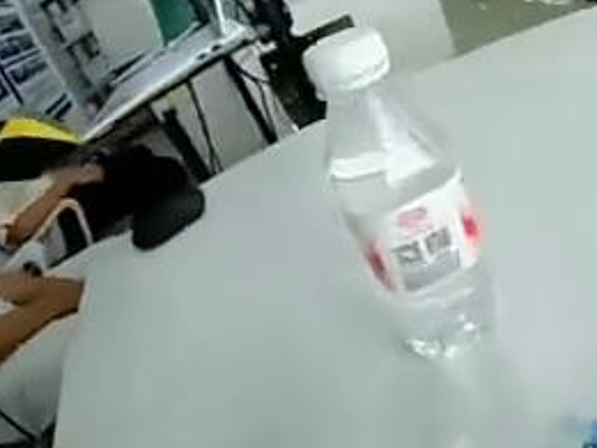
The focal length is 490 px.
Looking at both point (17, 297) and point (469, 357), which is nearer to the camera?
point (469, 357)

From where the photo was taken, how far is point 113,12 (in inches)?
68.58

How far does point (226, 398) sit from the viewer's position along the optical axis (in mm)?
315

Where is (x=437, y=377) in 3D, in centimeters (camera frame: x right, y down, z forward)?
(7.8, 8.6, 25.5)

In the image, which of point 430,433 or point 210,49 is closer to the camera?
point 430,433

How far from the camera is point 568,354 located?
224 mm

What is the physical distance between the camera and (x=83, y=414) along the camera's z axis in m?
0.37

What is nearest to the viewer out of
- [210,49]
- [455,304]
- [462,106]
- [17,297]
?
[455,304]

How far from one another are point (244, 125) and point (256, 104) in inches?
6.37

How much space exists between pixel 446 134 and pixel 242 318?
0.887 ft

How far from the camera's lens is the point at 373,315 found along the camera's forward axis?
31.7 centimetres

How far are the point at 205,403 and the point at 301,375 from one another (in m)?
0.07

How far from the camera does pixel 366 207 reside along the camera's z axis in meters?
0.20

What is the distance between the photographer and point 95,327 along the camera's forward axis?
475 millimetres

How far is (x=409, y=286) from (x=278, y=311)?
0.17 meters

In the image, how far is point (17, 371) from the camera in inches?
31.32

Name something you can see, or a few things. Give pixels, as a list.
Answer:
- water bottle (402, 210)

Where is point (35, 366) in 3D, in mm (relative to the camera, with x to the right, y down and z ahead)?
(-507, 255, 801)
